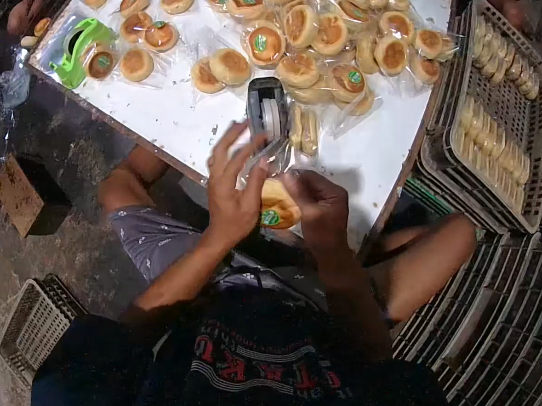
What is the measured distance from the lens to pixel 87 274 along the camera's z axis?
0.82 meters

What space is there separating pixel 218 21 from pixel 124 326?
1.03 m

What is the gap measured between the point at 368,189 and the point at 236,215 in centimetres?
37.0

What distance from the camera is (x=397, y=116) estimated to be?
0.60m

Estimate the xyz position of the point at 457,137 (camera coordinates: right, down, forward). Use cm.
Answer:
(43.4, -13.5, 53.2)

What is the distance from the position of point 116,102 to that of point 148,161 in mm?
178

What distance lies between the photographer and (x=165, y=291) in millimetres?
361

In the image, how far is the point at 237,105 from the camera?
1.972ft

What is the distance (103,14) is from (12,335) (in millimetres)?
1285

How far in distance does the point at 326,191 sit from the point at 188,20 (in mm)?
574

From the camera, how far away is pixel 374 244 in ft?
1.93

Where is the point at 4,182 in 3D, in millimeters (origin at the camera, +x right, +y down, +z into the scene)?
(-878, -48, 626)

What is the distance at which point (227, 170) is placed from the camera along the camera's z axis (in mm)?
347

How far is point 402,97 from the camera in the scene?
60.2cm

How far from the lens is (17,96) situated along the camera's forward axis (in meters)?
0.76

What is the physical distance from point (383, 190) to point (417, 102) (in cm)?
24.1

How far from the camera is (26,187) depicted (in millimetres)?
640

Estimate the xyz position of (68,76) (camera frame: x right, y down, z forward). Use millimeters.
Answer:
(-511, -325, 535)
